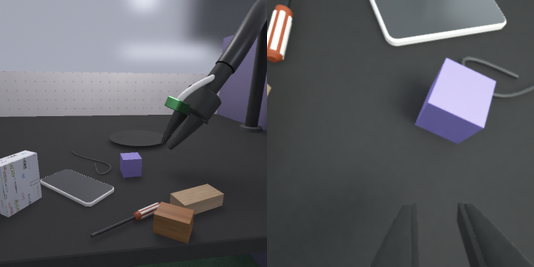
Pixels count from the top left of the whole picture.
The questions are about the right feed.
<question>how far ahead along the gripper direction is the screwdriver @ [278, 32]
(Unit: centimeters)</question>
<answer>Around 10.3 cm.</answer>
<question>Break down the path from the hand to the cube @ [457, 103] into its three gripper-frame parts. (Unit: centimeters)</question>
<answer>2.0 cm right, then 4.2 cm up, then 6.1 cm forward.</answer>
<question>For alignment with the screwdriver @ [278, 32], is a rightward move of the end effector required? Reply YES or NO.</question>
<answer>NO.</answer>
